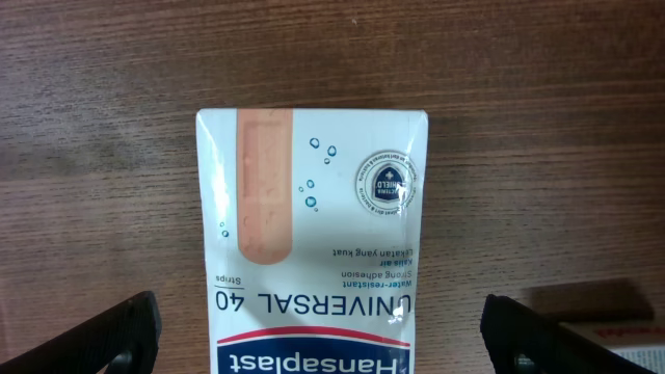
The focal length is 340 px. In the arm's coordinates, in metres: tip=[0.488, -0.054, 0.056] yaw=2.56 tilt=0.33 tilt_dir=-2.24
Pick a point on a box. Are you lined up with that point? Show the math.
Box: pixel (311, 229)
Spot straight below the gripper: (327, 277)
Offset right in the picture ≈ -0.006 m
Offset up in the picture ≈ 0.018 m
Picture right, in the arm's axes = (cos(yaw), sin(yaw)) = (cos(2.56), sin(2.56)) = (-0.836, 0.549)
Picture up, in the arm's axes = (-sin(yaw), cos(yaw)) = (-0.549, -0.836)
Move = offset right · picture right + offset up · picture up = -0.006 · (-0.836, 0.549) + 0.018 · (-0.549, -0.836) = (-0.005, -0.018) m
New position = tip + move = (0.488, -0.054) + (-0.005, -0.018) = (0.483, -0.072) m
Distance to move = √((-0.005)² + (-0.018)²) = 0.019 m
Lined up (within 0.02 m)? 0.019 < 0.02, so yes
